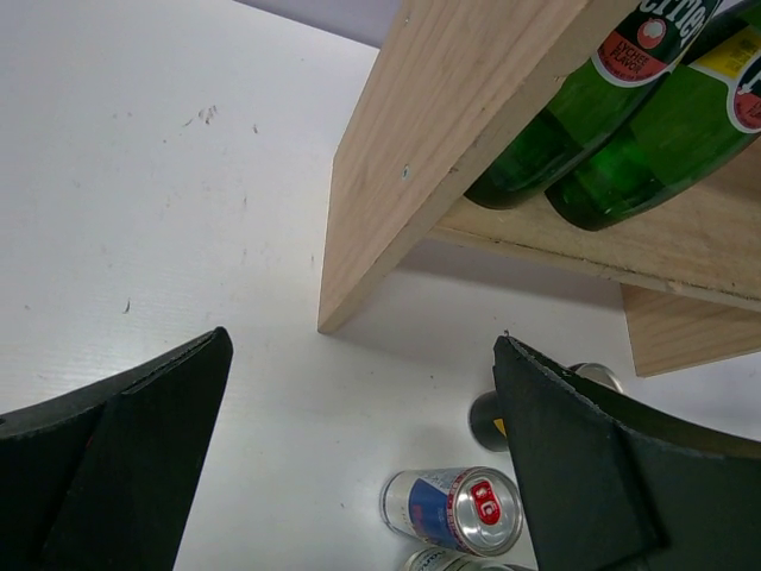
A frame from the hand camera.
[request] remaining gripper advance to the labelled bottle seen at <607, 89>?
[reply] Around 10.3 cm.
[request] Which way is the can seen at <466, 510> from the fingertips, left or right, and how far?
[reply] Right by 6.1 cm.
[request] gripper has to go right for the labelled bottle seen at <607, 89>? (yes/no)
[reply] Yes.
